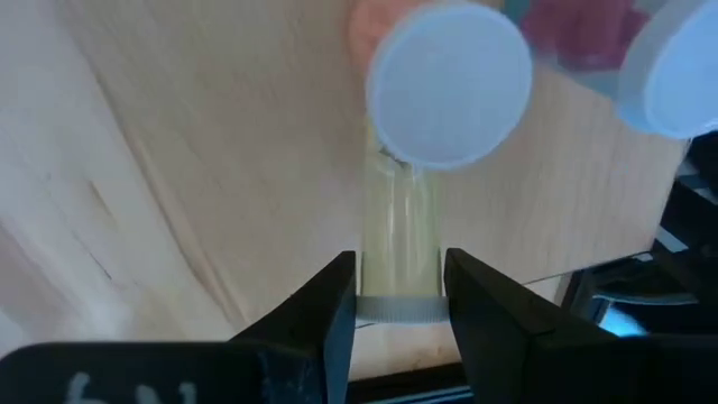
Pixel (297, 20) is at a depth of 14.2 centimetres.
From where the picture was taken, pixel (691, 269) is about 21.2 centimetres away.
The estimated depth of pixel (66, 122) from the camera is 15.4 centimetres.
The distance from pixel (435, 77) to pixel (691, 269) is 24.7 centimetres.
